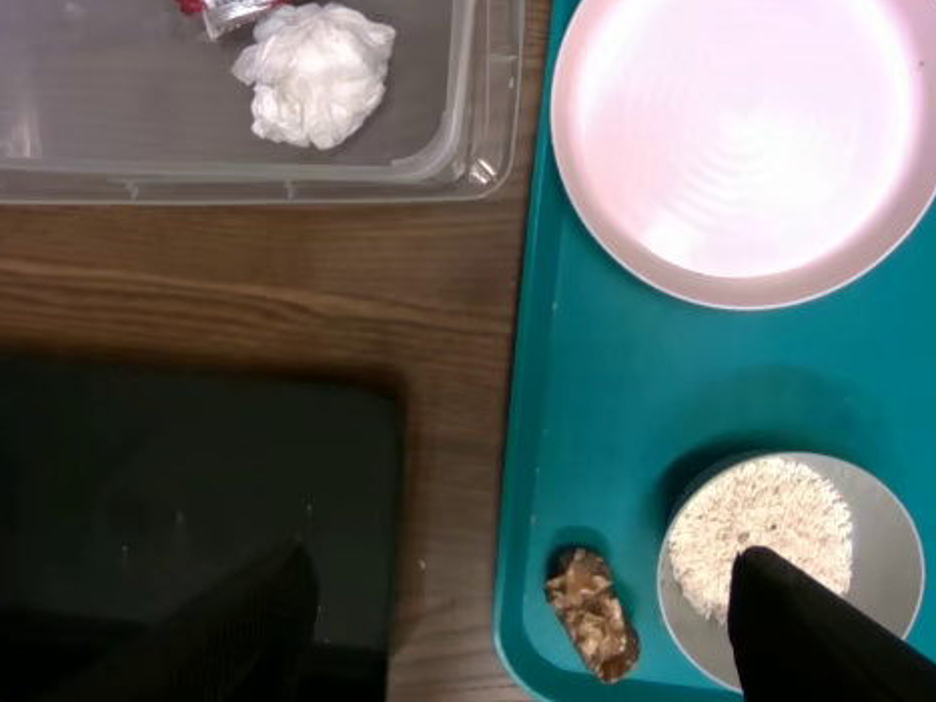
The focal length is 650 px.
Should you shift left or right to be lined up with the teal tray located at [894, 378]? right
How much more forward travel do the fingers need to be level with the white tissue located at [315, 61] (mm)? 248mm
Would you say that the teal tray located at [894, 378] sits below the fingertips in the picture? no
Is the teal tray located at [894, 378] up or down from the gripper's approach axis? down
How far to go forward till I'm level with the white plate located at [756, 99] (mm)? 267mm
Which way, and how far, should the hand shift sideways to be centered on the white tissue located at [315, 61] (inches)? left 3.7in
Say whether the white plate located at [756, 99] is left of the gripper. no
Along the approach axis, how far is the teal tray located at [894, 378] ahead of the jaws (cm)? 21.8cm
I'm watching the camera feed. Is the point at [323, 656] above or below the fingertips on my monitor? below
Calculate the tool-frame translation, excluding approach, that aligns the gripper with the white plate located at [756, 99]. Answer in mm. right 114mm / up 40mm
